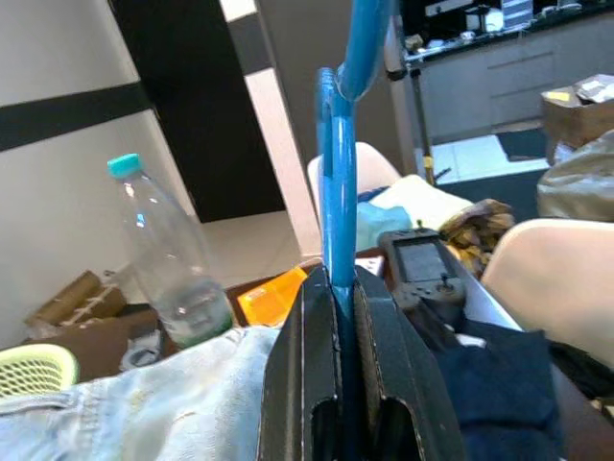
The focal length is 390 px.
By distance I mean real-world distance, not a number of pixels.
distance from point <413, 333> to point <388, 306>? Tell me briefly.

About 0.8 cm.

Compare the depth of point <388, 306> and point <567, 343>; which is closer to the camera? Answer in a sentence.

Point <388, 306> is in front.

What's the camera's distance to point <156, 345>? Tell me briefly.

Estimated at 57.8 cm.

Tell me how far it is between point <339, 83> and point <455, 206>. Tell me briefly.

Roughly 103.5 cm.

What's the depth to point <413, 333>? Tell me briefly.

Maybe 7.8 cm.

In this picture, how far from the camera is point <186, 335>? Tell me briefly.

42.1 cm.

